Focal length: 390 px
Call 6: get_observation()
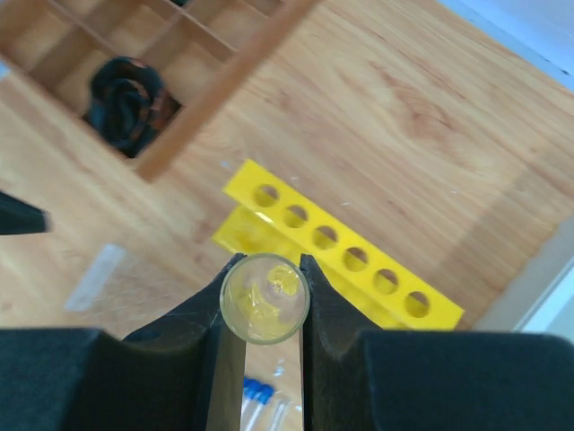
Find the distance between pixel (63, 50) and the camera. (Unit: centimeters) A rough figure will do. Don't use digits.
forty-four centimetres
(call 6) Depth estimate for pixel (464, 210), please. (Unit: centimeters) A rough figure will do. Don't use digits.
forty-three centimetres
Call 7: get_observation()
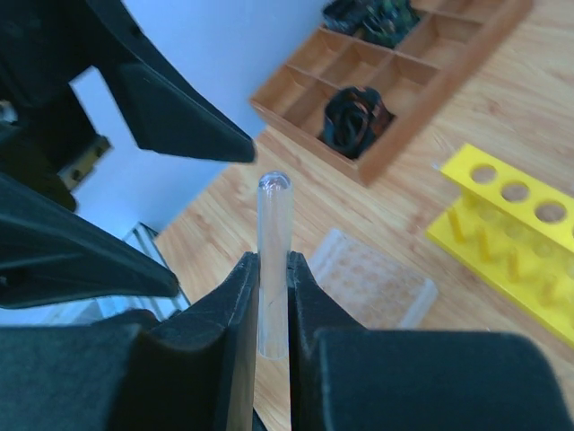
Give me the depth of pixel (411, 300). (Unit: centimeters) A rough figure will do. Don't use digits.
forty-one centimetres
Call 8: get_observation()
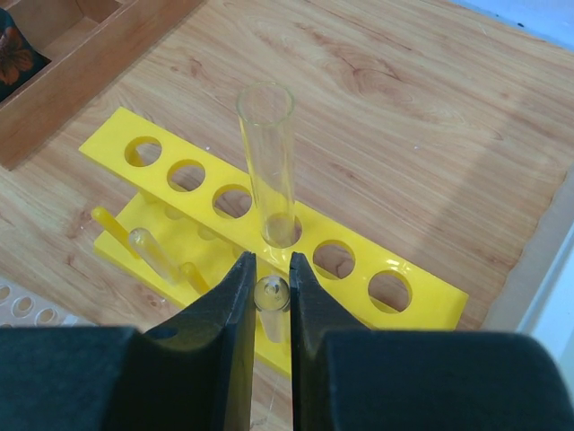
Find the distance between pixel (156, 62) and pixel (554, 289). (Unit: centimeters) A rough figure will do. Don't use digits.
thirty-eight centimetres
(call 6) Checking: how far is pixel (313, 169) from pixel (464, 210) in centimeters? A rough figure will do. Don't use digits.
eighteen centimetres
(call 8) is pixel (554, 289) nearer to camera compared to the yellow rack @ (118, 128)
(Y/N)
Y
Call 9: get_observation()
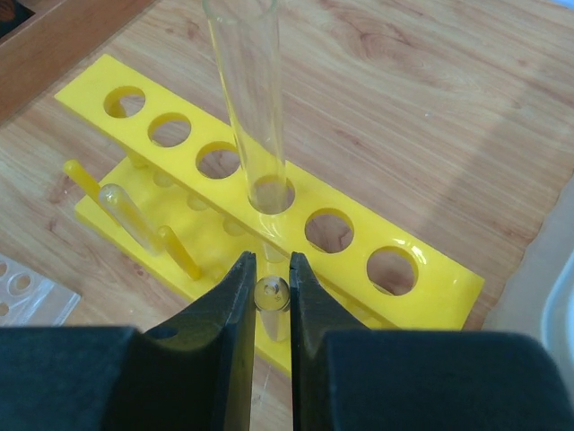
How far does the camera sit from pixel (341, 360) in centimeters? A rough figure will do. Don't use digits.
three centimetres
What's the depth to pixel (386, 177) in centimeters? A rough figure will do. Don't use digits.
twenty-nine centimetres
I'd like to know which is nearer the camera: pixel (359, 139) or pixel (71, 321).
pixel (71, 321)
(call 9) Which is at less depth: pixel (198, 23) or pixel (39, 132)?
pixel (39, 132)
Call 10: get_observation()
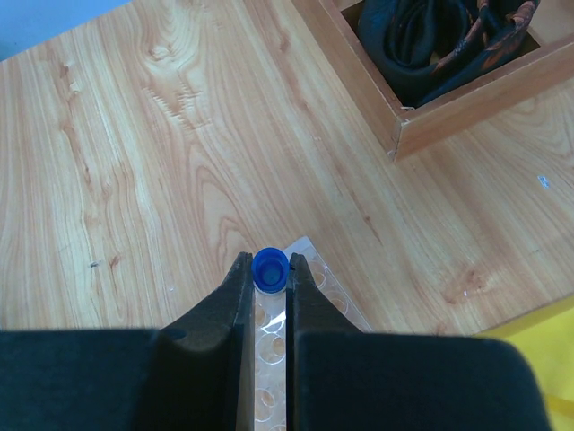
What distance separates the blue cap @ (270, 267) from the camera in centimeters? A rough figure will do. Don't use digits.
thirteen centimetres
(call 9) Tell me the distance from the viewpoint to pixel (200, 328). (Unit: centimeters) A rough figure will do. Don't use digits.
eight centimetres
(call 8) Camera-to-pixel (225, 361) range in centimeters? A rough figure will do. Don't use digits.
seven centimetres
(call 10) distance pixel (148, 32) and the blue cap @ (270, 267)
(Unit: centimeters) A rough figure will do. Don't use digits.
twenty-eight centimetres
